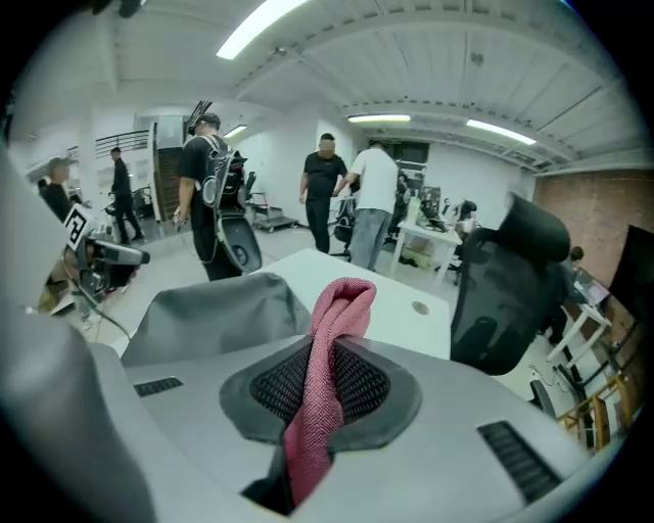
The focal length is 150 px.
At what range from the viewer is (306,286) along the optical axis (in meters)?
0.469

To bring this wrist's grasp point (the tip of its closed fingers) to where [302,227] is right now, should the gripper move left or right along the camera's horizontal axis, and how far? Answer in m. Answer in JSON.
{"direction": "left", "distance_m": 0.502}

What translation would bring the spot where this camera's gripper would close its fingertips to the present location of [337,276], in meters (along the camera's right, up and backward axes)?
(0.054, -0.005, -0.427)

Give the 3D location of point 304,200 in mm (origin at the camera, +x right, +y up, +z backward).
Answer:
(-267, 785, -1972)

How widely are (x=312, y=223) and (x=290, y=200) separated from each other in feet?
6.513

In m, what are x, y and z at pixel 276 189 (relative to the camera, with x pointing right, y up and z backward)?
(-1.235, 1.822, -3.719)

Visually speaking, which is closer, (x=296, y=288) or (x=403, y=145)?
(x=296, y=288)

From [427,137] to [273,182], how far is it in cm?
428.5

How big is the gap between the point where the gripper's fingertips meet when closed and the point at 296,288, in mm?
360

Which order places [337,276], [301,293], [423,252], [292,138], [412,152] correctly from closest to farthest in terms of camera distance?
[301,293] < [337,276] < [423,252] < [292,138] < [412,152]

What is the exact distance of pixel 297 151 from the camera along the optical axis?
2.972m

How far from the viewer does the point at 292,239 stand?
9.917 ft

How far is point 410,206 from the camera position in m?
1.365

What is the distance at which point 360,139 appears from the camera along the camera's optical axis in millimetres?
3815

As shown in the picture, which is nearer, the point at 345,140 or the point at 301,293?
the point at 301,293

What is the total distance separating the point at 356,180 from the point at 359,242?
62.5cm

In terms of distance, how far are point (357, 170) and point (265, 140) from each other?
11.769ft

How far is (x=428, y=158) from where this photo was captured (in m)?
3.444

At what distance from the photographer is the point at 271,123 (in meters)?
3.020

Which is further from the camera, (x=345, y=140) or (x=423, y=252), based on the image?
(x=345, y=140)

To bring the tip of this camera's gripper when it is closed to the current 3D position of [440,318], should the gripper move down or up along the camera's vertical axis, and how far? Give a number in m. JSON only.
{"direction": "down", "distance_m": 0.114}

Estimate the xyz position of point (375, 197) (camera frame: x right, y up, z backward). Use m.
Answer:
(0.453, 0.547, -1.271)

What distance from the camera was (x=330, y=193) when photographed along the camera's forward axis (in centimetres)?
184.9

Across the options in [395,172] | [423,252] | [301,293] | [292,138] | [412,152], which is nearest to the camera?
[301,293]

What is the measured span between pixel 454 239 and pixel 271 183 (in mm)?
4094

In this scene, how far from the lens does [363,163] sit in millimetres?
1277

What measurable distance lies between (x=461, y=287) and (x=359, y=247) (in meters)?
1.033
